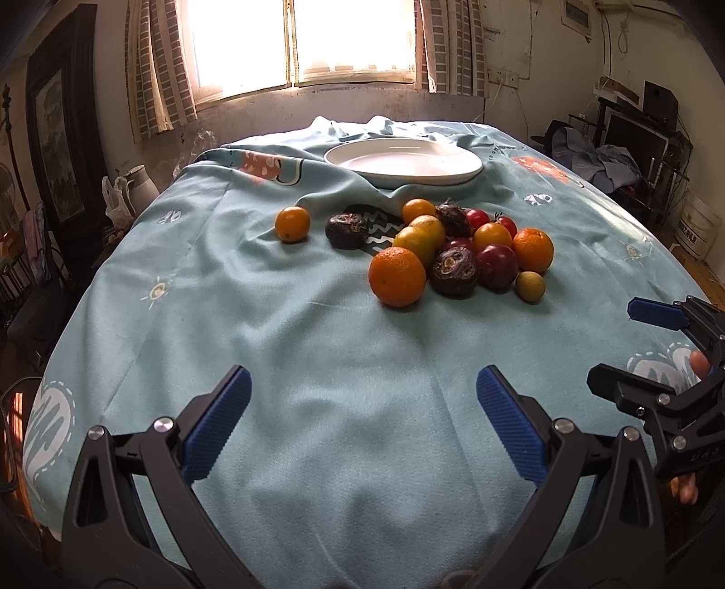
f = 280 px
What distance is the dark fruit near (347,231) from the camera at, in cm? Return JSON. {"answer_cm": 26.5}
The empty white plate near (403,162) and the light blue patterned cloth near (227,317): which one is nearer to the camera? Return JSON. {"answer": "light blue patterned cloth"}
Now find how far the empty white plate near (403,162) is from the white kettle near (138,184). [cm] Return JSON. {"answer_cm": 94.2}
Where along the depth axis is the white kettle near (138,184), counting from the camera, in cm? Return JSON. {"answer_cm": 71.9}
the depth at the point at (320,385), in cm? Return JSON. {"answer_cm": 16.3}
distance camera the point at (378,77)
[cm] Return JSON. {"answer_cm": 96.3}
